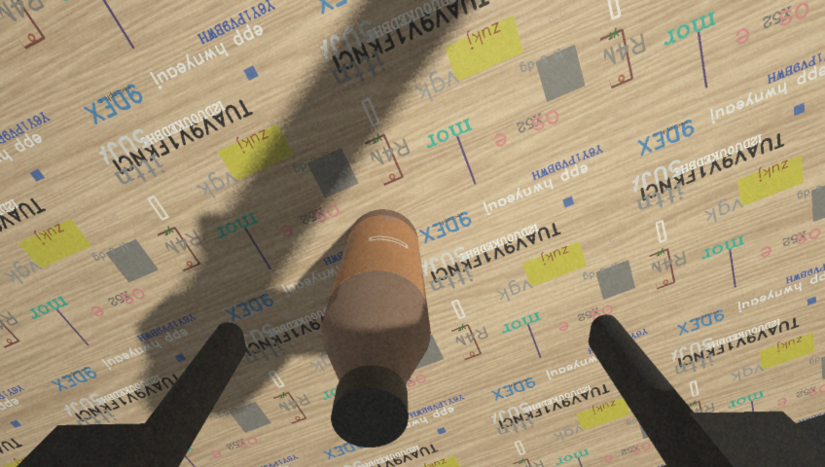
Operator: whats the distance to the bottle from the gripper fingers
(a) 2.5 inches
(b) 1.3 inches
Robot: (a)
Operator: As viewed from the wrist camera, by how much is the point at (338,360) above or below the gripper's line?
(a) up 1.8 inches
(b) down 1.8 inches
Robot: (b)
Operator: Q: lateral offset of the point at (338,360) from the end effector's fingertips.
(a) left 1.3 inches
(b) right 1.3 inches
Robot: (a)
